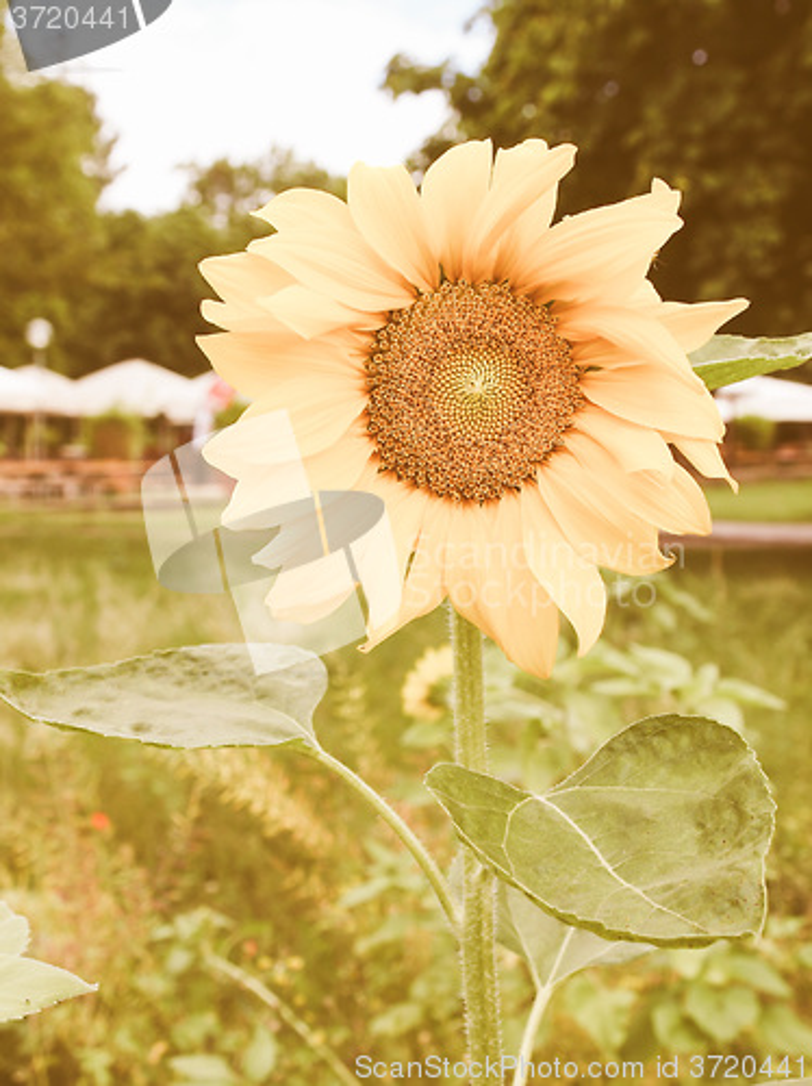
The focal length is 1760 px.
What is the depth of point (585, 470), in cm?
67.8
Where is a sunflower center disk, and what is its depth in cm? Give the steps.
Location: (470, 392)
Edge pixels: (411, 481), (528, 298)
Size in pixels = sqrt((528 - 411)^2 + (481 - 298)^2) = 217 px
True size: about 8.5 cm
Distance = focal length * true size / size in pixels = 1760 * 8.5 / 217 = 68.9 cm
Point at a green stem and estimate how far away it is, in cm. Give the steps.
Location: (394, 826)
Edge pixels: (311, 746), (459, 924)
Size in pixels = sqrt((459 - 311)^2 + (924 - 746)^2) = 231 px
True size: about 9.6 cm
Distance = focal length * true size / size in pixels = 1760 * 9.6 / 231 = 73.1 cm
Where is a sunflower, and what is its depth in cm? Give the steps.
Location: (476, 383)
Edge pixels: (259, 213), (706, 531)
Size in pixels = sqrt((706 - 259)^2 + (531 - 213)^2) = 549 px
True size: about 20.7 cm
Distance = focal length * true size / size in pixels = 1760 * 20.7 / 549 = 66.4 cm
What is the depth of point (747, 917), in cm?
56.5
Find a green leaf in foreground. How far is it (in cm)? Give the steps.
Location: (630, 835)
Edge pixels: (457, 826), (769, 839)
Size in pixels = sqrt((769 - 457)^2 + (839 - 826)^2) = 312 px
True size: about 11.2 cm
Distance = focal length * true size / size in pixels = 1760 * 11.2 / 312 = 63.2 cm
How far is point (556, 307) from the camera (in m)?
0.681
